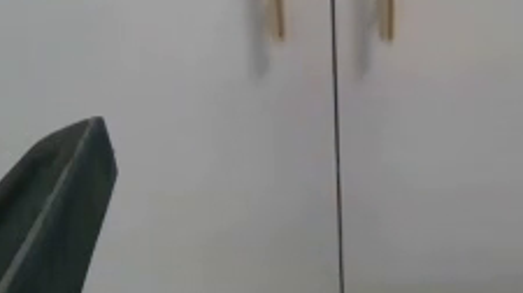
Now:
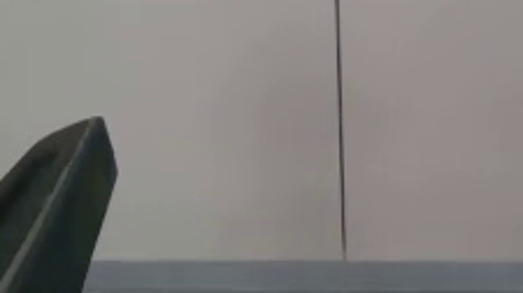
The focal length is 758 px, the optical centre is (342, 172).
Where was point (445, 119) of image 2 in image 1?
[448, 254]
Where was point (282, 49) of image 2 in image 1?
[280, 192]
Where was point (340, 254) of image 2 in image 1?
out of view
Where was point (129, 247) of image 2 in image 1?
out of view
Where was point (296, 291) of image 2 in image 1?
out of view
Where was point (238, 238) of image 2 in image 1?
out of view
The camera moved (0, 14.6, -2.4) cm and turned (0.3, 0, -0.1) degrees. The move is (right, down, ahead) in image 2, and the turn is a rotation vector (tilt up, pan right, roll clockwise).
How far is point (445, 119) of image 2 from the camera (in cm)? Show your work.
Same point in image 1: (448, 254)
Lens distortion: small
With the camera's turn undone = (448, 254) rotated by (-0.3, 0, 0.1) degrees = (448, 258)
Disparity in y = 258 − 119 = 139 px
Pixels from centre = 258 − 172 = 86 px
Depth = (focal length × move down − pixels from centre × move ahead) / disparity = (758 × 14.6 − 86 × (-2.4)) / 139 = (11066.8 − (-206.4)) / 139 = 11273.2 / 139 = 81.1 cm
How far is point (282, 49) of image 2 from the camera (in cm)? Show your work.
Same point in image 1: (280, 192)
Lens distortion: small
With the camera's turn undone = (280, 192) rotated by (-0.3, 0, 0.1) degrees = (280, 196)
Disparity in y = 196 − 49 = 147 px
Pixels from centre = 196 − 172 = 24 px
Depth = (focal length × move down − pixels from centre × move ahead) / disparity = (758 × 14.6 − 24 × (-2.4)) / 147 = (11066.8 − (-57.6)) / 147 = 11124.4 / 147 = 75.7 cm
